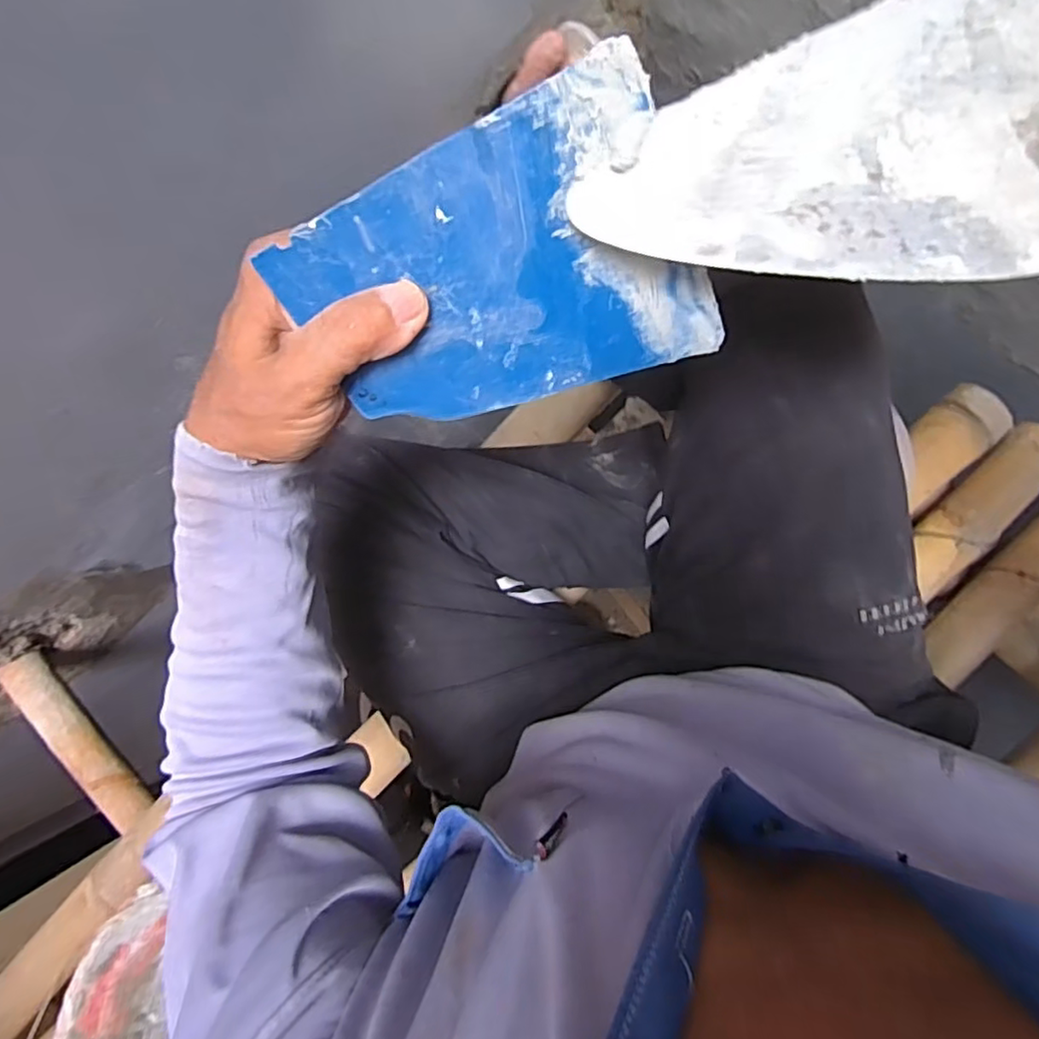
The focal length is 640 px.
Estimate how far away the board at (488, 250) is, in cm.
24.2
